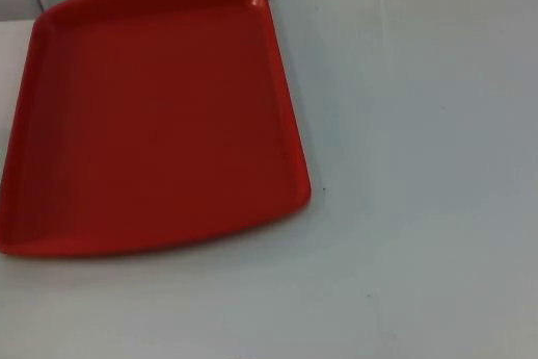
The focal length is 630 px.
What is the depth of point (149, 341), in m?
0.445
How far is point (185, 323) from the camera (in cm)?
45.3
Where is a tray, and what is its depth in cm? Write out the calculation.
Location: (145, 109)
Opposite edges: (10, 134), (288, 91)
Span in pixels = √((288 - 10)² + (134 - 91)²) = 281 px
Actual span ≈ 25.7 cm
Depth = focal length · actual span / span in pixels = 630 · 25.7 / 281 = 57.6 cm
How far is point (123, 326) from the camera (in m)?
0.455
